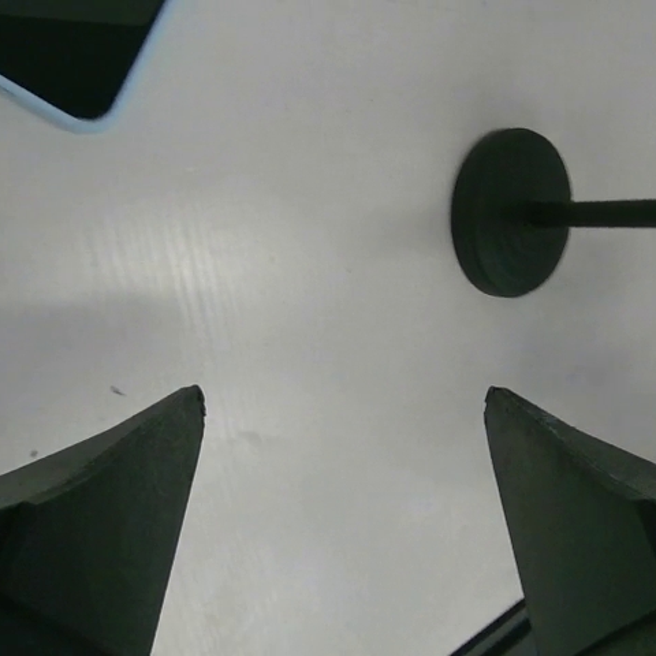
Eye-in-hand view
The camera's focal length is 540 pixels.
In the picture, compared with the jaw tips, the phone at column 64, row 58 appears higher.
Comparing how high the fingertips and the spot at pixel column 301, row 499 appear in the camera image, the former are higher.
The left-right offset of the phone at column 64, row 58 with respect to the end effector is 10 cm left.
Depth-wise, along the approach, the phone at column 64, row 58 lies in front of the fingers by 12 cm.
